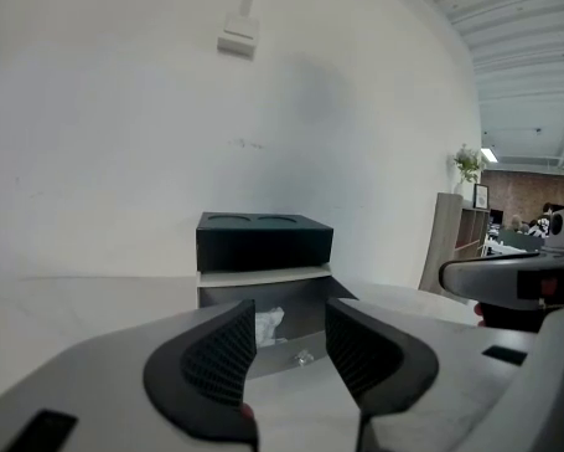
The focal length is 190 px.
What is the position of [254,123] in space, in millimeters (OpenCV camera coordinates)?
(-66, -235, 394)

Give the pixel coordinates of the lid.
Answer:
(263,244)

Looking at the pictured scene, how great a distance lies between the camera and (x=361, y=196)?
1.842ft

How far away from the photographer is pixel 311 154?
46.4 centimetres

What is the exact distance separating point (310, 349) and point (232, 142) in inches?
16.12

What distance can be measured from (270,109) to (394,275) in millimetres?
800

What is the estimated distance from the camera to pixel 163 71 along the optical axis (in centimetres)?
29.0

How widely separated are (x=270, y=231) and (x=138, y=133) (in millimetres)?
342

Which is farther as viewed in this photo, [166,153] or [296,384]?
[166,153]

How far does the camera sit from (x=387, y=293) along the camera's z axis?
1.352 feet

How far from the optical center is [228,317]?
0.10 meters

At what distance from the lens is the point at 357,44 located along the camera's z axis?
0.43 meters

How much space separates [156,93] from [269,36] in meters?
0.31

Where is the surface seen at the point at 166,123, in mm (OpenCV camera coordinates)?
(-244, -208, 326)

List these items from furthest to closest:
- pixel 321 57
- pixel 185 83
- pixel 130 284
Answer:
pixel 321 57
pixel 130 284
pixel 185 83

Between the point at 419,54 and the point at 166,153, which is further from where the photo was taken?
the point at 419,54

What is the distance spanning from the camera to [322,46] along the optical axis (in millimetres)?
397

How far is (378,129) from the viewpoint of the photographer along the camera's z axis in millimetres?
533
